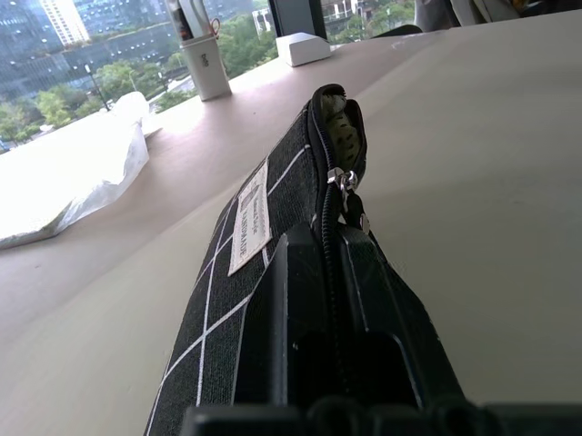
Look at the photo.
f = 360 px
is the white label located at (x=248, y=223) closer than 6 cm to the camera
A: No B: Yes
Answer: A
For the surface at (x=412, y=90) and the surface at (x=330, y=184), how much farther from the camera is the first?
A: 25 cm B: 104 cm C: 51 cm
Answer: A
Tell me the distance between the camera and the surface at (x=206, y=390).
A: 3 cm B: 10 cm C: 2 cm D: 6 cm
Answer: B
